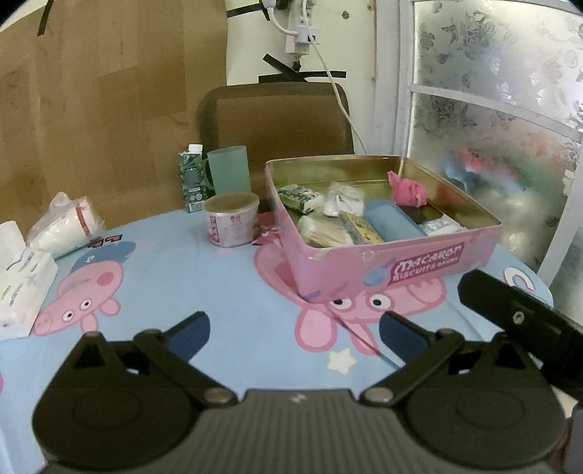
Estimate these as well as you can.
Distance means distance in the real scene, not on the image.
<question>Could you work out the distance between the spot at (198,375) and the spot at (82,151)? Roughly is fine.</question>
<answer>~0.56 metres</answer>
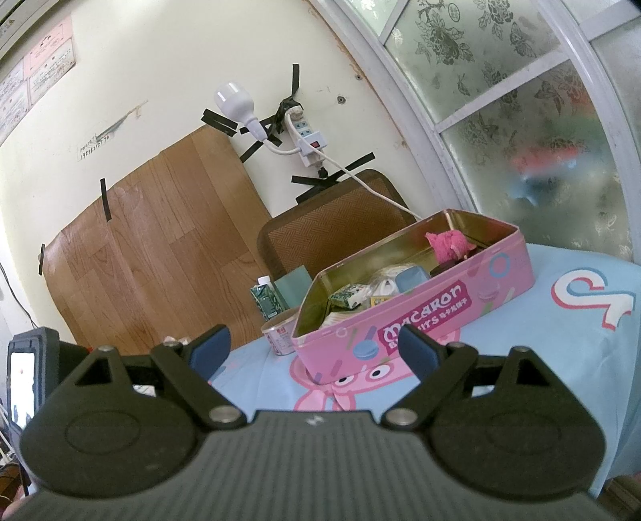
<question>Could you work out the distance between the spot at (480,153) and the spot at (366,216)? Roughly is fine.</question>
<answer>~0.30 metres</answer>
